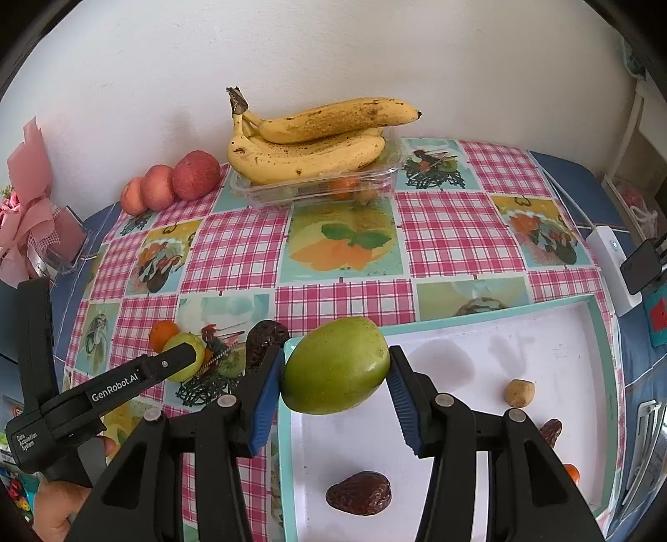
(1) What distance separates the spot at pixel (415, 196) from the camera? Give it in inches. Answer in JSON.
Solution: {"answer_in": 10.8}
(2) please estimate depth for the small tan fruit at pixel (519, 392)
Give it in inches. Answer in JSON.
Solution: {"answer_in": 5.5}
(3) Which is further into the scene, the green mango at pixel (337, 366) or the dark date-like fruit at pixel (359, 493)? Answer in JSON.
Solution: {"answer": "dark date-like fruit"}
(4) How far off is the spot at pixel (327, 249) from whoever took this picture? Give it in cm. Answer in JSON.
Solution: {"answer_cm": 24.7}
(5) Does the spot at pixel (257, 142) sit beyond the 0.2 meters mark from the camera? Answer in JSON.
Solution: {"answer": true}
